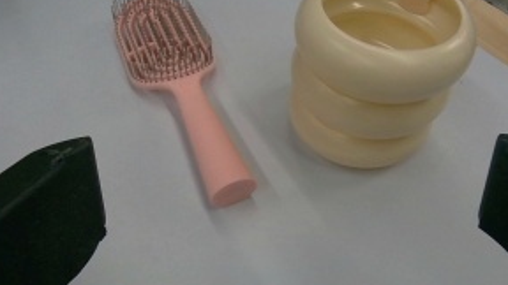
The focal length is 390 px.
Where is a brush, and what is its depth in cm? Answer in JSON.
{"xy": [179, 78], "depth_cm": 29.1}
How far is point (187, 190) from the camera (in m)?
0.257
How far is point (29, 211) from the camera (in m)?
0.062
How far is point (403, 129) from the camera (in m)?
0.232
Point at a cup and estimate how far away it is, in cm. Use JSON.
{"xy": [380, 65], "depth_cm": 19.5}
